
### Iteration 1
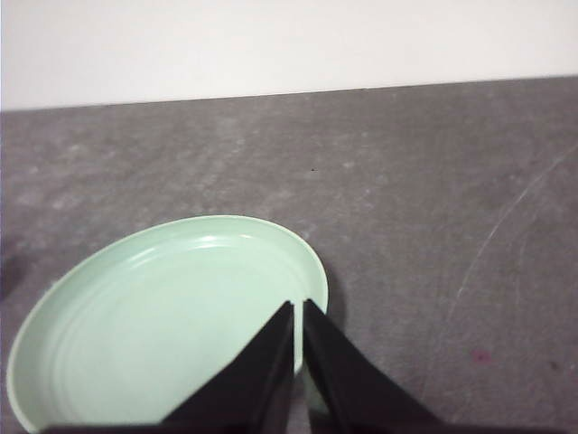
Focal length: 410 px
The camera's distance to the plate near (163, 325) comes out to 283 mm.
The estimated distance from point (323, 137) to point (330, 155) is 56 mm.
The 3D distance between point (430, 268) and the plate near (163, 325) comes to 198 mm.
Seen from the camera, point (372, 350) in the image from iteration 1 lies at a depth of 250 mm.

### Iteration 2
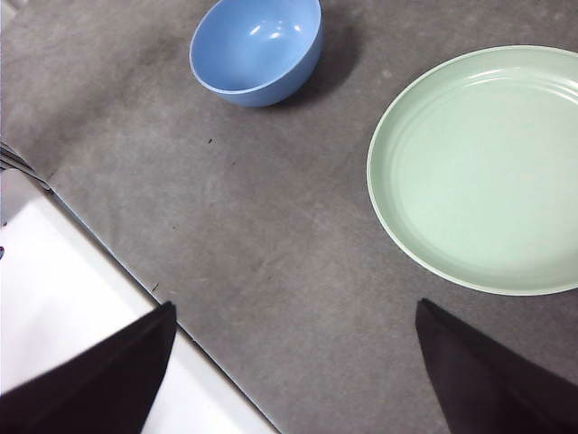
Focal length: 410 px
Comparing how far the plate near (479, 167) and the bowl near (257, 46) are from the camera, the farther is the bowl.

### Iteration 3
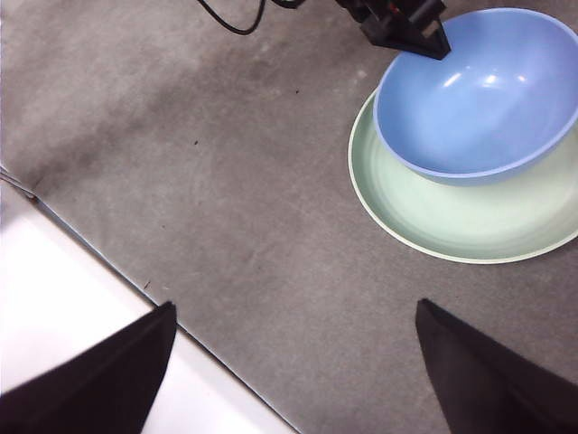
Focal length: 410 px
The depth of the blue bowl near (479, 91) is 337 mm.
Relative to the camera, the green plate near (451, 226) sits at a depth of 324 mm.
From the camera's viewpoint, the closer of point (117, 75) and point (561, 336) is point (561, 336).
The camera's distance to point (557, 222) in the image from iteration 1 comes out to 334 mm.
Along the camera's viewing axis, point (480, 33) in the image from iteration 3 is 313 mm out.

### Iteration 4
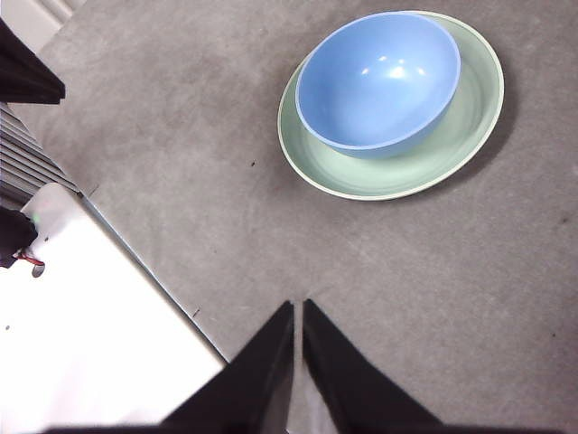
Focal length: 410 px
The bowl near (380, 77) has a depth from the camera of 391 mm.
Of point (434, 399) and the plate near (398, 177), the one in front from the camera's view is point (434, 399).
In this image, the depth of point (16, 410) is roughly 410 mm.
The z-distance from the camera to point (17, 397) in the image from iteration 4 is 416 mm.
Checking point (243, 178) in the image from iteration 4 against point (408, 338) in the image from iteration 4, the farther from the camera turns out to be point (243, 178) in the image from iteration 4.

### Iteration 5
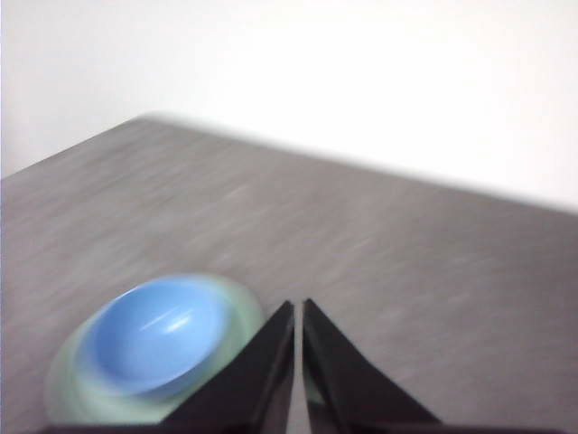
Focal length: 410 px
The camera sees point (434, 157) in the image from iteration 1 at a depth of 450 mm.
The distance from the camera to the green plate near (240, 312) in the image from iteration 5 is 506 mm.
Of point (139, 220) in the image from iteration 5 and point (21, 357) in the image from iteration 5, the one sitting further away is point (139, 220) in the image from iteration 5.
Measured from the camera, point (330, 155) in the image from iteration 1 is 488 mm away.
